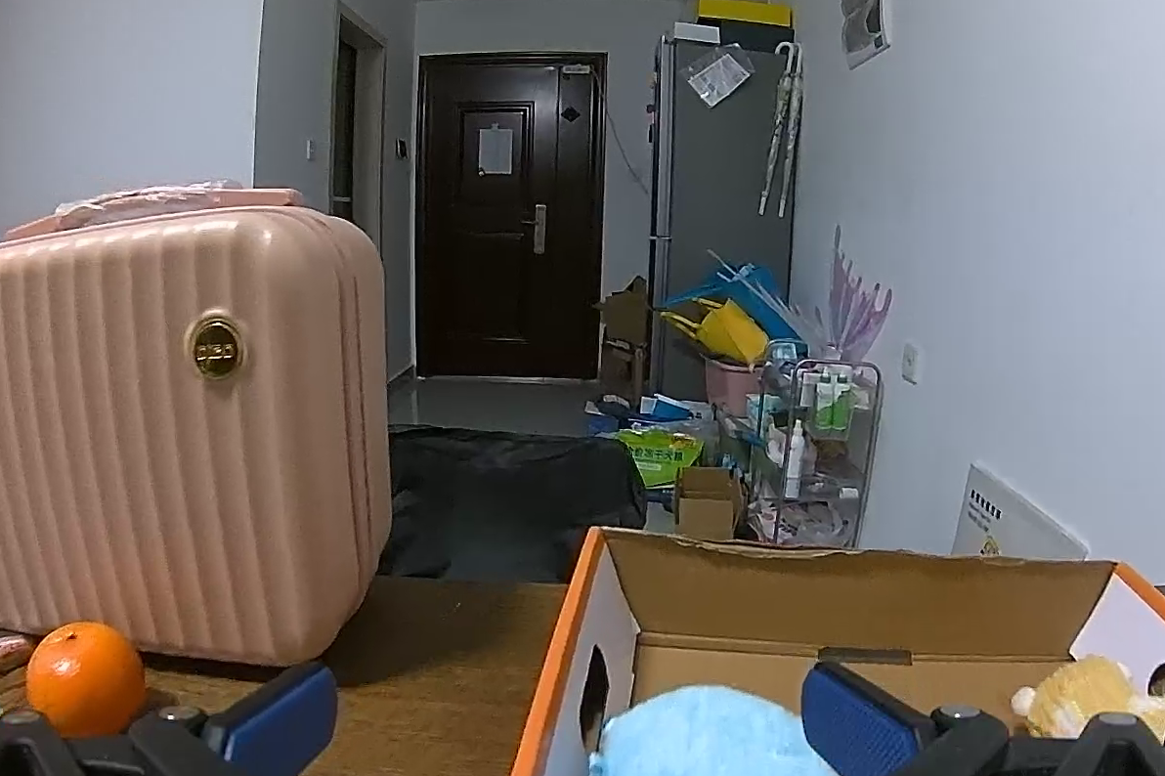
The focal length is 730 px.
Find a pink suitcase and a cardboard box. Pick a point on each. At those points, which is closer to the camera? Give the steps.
Pink suitcase: at (144, 412), depth: about 30.0 cm
Cardboard box: at (709, 500), depth: about 204.7 cm
Comparison: 30.0 < 204.7
Closer: pink suitcase
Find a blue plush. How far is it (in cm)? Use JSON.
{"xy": [709, 769], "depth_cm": 21.7}
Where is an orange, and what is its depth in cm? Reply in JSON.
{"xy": [84, 672], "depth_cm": 27.6}
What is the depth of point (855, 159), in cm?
196.1
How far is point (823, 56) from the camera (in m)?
2.149
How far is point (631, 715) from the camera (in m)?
0.245
